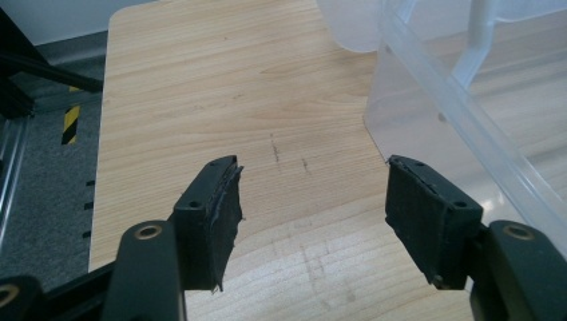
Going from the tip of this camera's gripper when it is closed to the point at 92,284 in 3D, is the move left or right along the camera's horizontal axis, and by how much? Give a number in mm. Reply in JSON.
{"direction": "left", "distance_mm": 51}

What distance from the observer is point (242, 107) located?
0.274 meters

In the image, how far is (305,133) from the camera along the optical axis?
0.835ft

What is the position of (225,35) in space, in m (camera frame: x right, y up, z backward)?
(-0.068, 0.144, -0.334)

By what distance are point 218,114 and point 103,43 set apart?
1351 millimetres

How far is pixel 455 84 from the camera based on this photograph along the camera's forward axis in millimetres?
137

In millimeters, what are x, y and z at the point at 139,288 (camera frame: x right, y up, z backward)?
(-26, -23, -52)

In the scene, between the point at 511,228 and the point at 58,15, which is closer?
the point at 511,228

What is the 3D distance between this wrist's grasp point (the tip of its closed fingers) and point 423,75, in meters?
0.091

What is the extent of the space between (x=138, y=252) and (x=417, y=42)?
0.160 m

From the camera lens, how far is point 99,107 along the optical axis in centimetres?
111.6

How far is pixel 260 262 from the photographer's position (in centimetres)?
19.8

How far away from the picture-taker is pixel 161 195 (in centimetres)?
22.9

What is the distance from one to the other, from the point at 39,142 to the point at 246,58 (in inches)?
44.12

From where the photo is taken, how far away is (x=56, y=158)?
1.001m

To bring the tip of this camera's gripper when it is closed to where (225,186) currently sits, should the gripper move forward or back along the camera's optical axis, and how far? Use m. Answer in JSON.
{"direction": "back", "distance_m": 0.026}

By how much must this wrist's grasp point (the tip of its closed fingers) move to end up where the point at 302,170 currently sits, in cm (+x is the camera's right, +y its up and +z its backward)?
(0.6, -0.1, -12.1)

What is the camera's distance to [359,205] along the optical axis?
0.216 meters

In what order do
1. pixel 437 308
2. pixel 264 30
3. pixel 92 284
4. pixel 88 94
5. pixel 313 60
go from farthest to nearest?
pixel 88 94 → pixel 264 30 → pixel 313 60 → pixel 437 308 → pixel 92 284

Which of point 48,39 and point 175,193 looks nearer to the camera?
point 175,193

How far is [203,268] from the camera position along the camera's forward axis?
0.244ft

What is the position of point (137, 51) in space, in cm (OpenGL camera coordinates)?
(-16.7, 12.3, -32.7)

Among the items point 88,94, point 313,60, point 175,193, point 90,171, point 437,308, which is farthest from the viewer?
point 88,94

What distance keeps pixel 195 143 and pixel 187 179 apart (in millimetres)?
36

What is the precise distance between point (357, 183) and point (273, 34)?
0.677 feet

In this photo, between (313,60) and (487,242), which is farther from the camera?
(313,60)

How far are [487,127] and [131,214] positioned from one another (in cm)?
23.4
